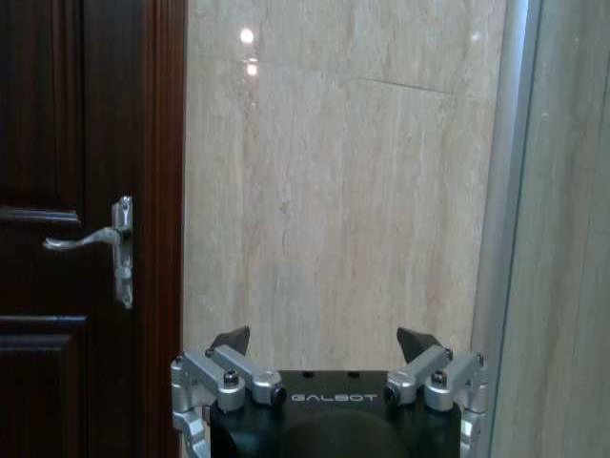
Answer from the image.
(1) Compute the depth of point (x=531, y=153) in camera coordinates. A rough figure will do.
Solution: The depth is 0.50 meters.
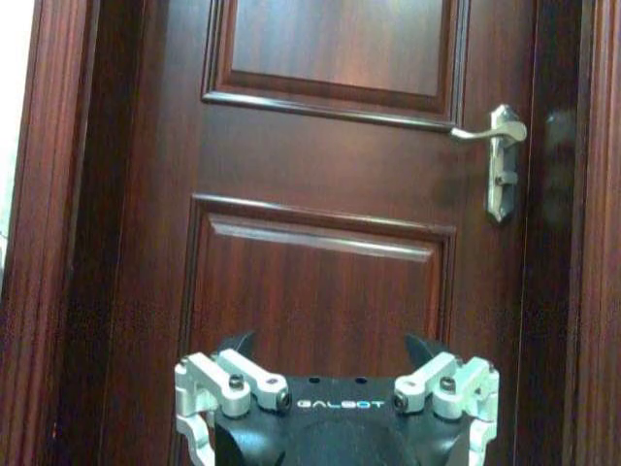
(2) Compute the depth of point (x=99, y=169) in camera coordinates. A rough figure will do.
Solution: The depth is 0.47 meters.
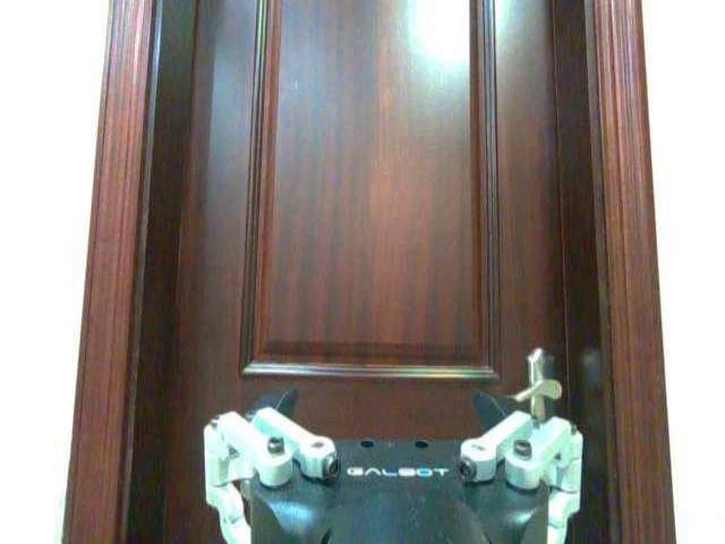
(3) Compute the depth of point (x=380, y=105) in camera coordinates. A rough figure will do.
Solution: The depth is 0.69 meters.
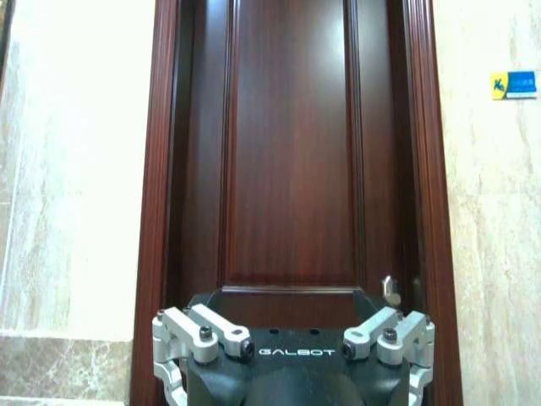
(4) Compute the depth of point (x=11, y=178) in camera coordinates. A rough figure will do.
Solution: The depth is 0.81 meters.
